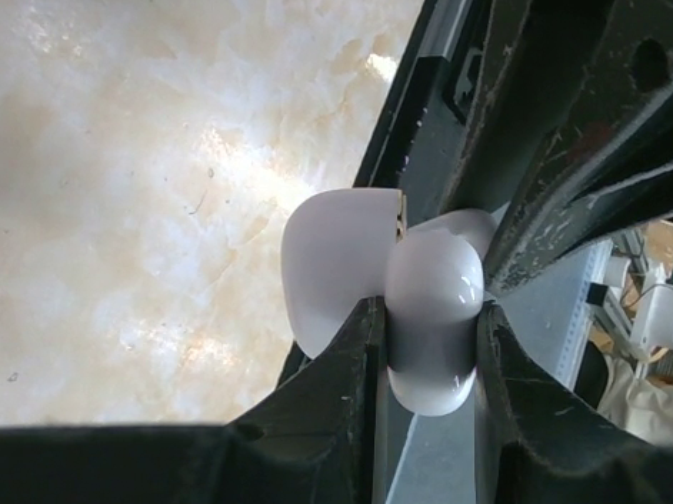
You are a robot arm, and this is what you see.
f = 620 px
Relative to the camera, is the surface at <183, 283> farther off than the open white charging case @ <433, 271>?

yes

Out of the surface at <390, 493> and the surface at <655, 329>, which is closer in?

surface at <390, 493>

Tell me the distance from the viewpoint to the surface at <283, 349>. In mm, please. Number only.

330

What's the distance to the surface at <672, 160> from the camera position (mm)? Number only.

124

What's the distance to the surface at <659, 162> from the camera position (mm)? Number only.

125

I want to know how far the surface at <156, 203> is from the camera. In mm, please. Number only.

251

